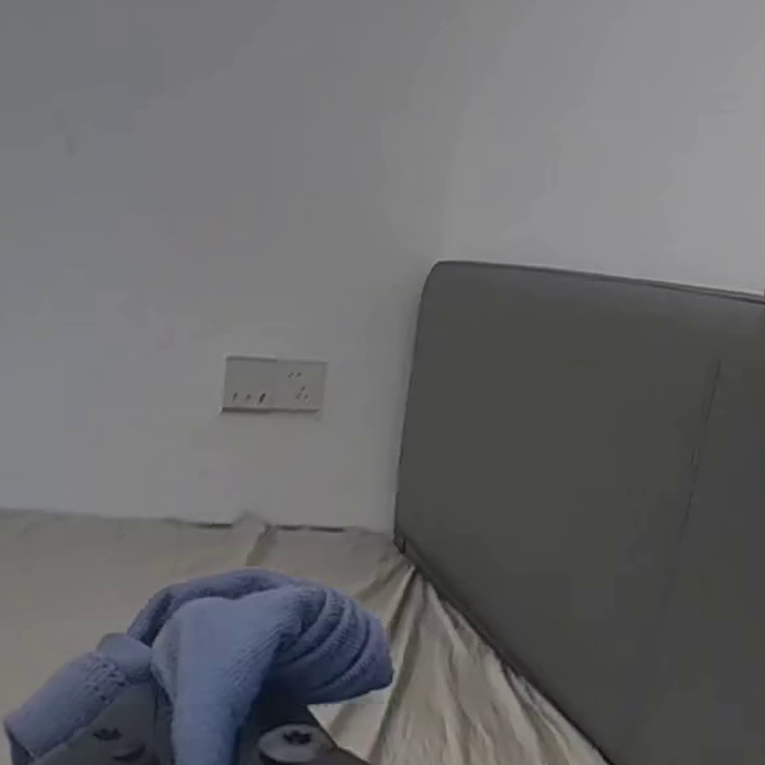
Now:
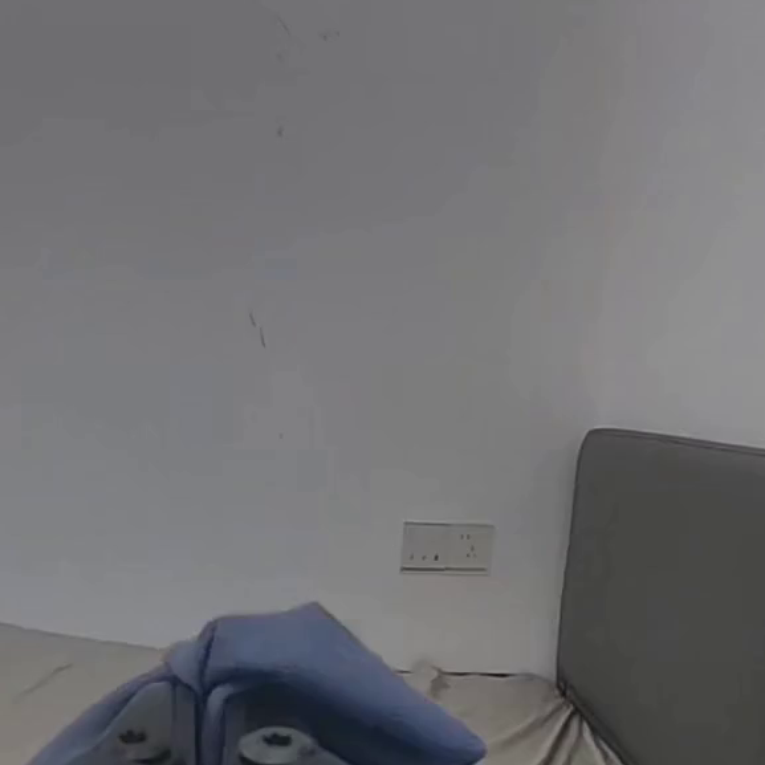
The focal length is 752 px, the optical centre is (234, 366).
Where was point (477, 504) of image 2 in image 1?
[310, 340]
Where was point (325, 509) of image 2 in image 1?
[138, 341]
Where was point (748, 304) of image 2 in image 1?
[637, 127]
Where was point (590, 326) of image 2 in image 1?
[443, 152]
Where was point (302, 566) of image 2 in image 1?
[113, 406]
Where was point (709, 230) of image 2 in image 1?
[594, 47]
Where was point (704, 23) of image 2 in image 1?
out of view
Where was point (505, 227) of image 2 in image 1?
[355, 36]
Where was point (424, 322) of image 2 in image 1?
[257, 134]
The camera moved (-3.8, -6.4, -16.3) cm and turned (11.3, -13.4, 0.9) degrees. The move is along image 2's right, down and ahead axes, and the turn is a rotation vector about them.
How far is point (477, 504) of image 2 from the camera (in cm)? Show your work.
In image 1: (310, 340)
Lens distortion: too large to triangulate
Estimated depth ≈ 137.1 cm
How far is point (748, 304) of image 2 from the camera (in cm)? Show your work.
In image 1: (637, 127)
Lens distortion: too large to triangulate
Estimated depth ≈ 87.2 cm
